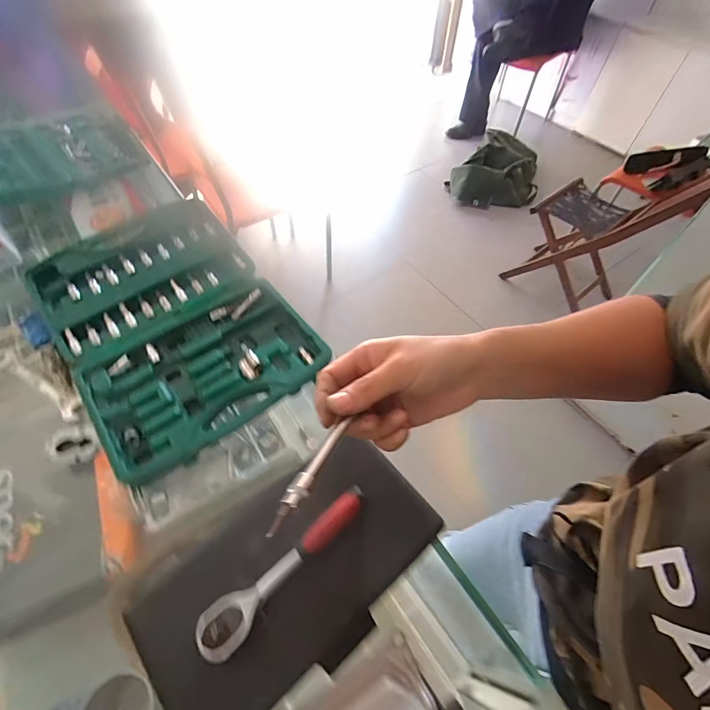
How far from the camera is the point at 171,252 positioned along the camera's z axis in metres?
0.498

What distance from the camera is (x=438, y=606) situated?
0.489 metres

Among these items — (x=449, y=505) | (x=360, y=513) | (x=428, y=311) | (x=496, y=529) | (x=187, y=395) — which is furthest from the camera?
(x=428, y=311)

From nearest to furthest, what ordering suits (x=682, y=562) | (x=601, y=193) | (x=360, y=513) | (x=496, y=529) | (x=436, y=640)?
(x=682, y=562)
(x=360, y=513)
(x=436, y=640)
(x=496, y=529)
(x=601, y=193)

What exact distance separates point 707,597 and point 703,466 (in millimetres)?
60

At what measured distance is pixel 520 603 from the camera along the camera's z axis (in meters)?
0.447

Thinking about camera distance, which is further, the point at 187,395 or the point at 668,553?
the point at 187,395

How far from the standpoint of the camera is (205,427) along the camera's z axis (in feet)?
1.231

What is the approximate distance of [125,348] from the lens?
0.428 meters

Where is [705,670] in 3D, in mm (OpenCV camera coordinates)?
(163, 147, 178)

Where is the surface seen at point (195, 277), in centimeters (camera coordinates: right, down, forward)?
(-20.2, -9.9, 48.6)

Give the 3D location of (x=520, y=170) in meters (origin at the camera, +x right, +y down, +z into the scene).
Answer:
(0.916, -1.020, 2.110)

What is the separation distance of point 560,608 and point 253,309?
43.9 centimetres

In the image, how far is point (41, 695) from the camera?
1.615 ft

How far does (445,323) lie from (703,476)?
201.2 cm

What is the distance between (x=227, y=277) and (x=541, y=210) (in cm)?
144.3

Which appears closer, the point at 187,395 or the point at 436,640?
the point at 187,395

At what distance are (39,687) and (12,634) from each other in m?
0.085

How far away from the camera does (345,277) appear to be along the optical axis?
6.751 ft

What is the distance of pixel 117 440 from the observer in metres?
0.371

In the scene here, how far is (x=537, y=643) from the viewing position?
1.309 ft

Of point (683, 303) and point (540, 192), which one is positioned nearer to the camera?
point (683, 303)

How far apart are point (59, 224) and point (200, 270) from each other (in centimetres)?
55.4
